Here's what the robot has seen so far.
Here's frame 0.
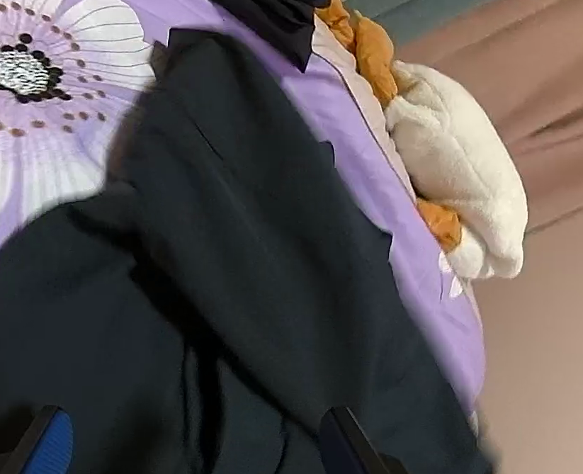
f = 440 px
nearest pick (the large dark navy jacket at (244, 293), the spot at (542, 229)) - the large dark navy jacket at (244, 293)
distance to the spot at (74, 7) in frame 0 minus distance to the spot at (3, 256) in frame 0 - 3.5 inches
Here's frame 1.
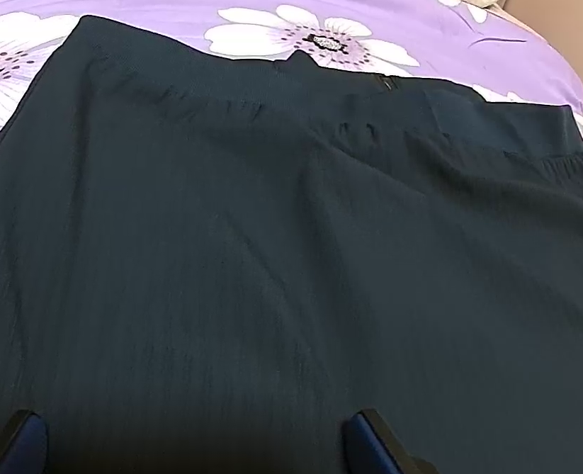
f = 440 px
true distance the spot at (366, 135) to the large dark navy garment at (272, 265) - 4.9 inches
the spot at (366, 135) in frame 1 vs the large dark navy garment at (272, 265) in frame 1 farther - the spot at (366, 135) in frame 1
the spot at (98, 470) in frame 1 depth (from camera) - 3.6 inches
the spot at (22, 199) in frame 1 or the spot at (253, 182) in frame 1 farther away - the spot at (253, 182) in frame 1
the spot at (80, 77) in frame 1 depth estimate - 7.7 inches
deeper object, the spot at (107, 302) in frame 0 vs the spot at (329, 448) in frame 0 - the spot at (107, 302) in frame 0
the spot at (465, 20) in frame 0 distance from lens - 43.8 inches
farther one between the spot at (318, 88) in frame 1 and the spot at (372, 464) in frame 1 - the spot at (318, 88) in frame 1
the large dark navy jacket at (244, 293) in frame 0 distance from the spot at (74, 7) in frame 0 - 8.1 inches
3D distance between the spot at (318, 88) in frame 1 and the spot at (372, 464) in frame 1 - 9.6 inches
